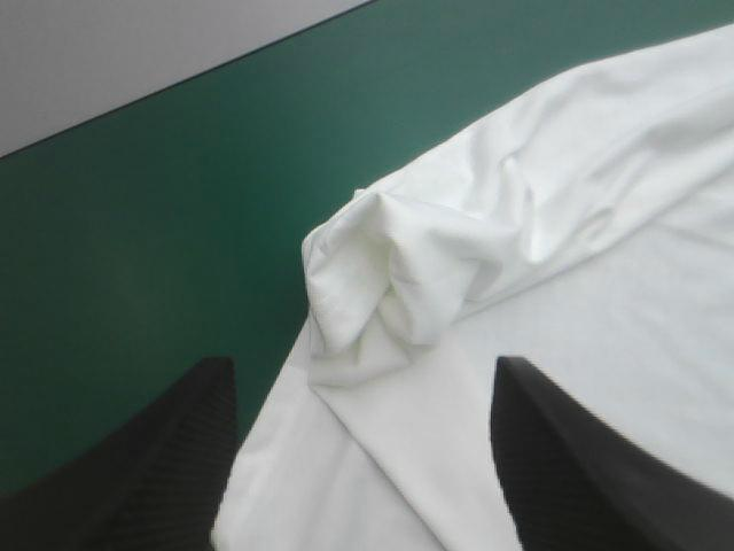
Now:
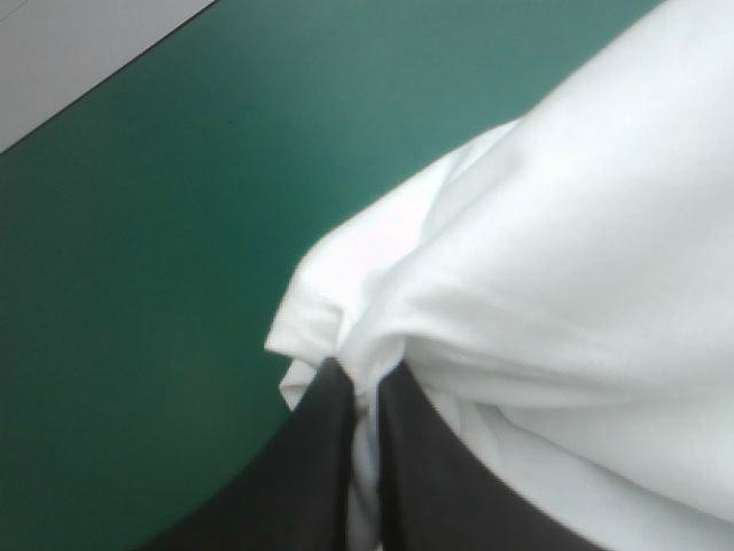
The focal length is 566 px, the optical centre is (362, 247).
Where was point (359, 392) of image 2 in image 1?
moved
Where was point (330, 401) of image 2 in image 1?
on the gripper
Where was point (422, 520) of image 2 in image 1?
on the gripper
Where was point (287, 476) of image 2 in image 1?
on the gripper
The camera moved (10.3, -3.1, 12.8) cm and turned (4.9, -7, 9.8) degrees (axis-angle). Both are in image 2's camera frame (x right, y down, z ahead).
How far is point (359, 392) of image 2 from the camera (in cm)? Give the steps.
In image 1: it moved, so can't triangulate
Depth by eye ≈ 10.5 cm
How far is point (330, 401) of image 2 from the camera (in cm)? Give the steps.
In image 1: it moves with the camera, so can't triangulate
Depth by eye ≈ 9.5 cm
